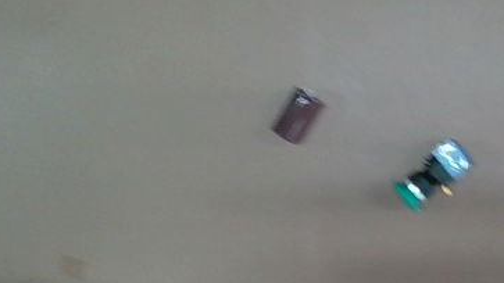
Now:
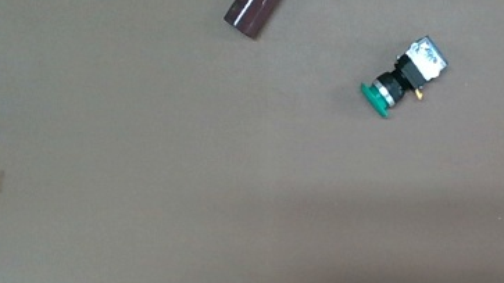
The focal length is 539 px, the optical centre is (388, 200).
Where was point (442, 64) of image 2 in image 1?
[466, 162]
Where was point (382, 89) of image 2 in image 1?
[412, 186]
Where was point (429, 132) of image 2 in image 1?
[457, 221]
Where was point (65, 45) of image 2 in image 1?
[136, 153]
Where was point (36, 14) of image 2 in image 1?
[112, 128]
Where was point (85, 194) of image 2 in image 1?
[153, 281]
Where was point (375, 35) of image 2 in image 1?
[405, 137]
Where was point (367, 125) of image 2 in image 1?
[400, 216]
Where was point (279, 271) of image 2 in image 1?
out of view
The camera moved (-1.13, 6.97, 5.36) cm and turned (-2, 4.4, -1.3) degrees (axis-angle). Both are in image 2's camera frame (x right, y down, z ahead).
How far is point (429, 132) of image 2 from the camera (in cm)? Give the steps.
Match in image 1: (457, 221)
Lens distortion: small
With the camera's turn undone = (457, 221) rotated by (2, -4.4, 1.3) degrees = (415, 203)
Shift in y = 203 − 132 = 71 px
Pixels from centre = 203 − 200 = 3 px
Depth = (focal length × move down − pixels from centre × move ahead) ÷ shift = (539 × 6.97 − 3 × 5.36) ÷ 71 = (3756.83 − 16.08) ÷ 71 = 3740.75 ÷ 71 = 52.7 cm
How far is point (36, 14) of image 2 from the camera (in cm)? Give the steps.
Match in image 1: (112, 128)
Lens distortion: small
With the camera's turn undone = (112, 128) rotated by (2, -4.4, 1.3) degrees = (58, 98)
Shift in y = 98 − 14 = 84 px
Pixels from centre = 98 − 200 = -102 px
Depth = (focal length × move down − pixels from centre × move ahead) ÷ shift = (539 × 6.97 − (-102) × 5.36) ÷ 84 = (3756.83 − (-546.72)) ÷ 84 = 4303.55 ÷ 84 = 51.2 cm
